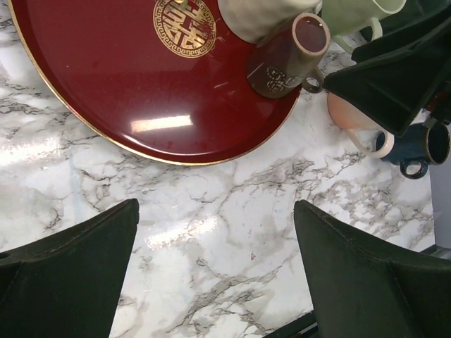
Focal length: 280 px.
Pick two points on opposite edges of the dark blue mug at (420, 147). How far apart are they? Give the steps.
Physical span ~ 8.2 cm
Opposite edges: (402, 173), (434, 129)
Span in pixels = sqrt((434 - 402)**2 + (173 - 129)**2) = 54 px
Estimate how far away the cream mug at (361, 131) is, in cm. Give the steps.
Physical span ~ 10.5 cm
Opposite edges: (327, 106), (389, 152)
Span in pixels = sqrt((389 - 327)**2 + (152 - 106)**2) = 77 px
Distance from the camera = focal length * physical span / span in pixels = 280 * 10.5 / 77 = 38.2 cm
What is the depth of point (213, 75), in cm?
30.9
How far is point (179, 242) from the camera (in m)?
0.298
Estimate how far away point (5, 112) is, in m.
0.227
